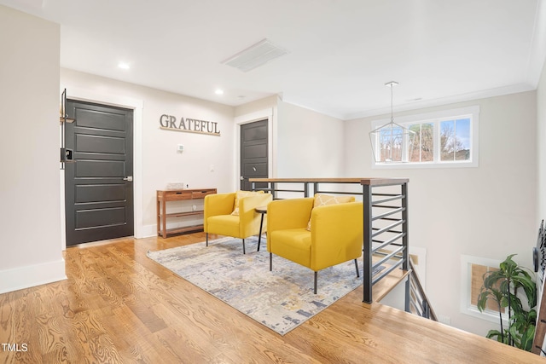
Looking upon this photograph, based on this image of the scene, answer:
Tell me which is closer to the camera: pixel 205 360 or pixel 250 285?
pixel 205 360

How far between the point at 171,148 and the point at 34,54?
2304mm

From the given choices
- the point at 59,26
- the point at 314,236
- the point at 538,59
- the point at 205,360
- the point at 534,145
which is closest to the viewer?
the point at 205,360

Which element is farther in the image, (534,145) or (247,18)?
(534,145)

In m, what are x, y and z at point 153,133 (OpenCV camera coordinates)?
(-2.03, -0.82, 4.38)

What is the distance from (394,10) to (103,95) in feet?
12.9

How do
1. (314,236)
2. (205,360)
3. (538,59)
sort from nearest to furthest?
1. (205,360)
2. (314,236)
3. (538,59)

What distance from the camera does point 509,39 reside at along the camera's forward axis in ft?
9.23

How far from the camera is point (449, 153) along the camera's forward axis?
504cm

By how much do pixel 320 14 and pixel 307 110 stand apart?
2.98 m

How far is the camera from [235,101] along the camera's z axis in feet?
16.9

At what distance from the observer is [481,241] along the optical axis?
14.7 feet

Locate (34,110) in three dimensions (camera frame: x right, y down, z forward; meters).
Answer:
(-2.22, -0.67, 2.41)

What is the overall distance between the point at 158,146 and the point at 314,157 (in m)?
3.09

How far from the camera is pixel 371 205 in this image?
6.66 feet

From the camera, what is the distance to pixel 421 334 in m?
1.61

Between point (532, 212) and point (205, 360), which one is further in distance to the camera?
point (532, 212)

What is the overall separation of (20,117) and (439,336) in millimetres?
3734

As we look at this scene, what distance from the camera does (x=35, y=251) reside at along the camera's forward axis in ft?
7.93

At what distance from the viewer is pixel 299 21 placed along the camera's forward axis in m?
2.54

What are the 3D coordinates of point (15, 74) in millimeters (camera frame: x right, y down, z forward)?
(-2315, -967, 2326)

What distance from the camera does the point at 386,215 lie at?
7.39 feet

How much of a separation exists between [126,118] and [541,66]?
587cm
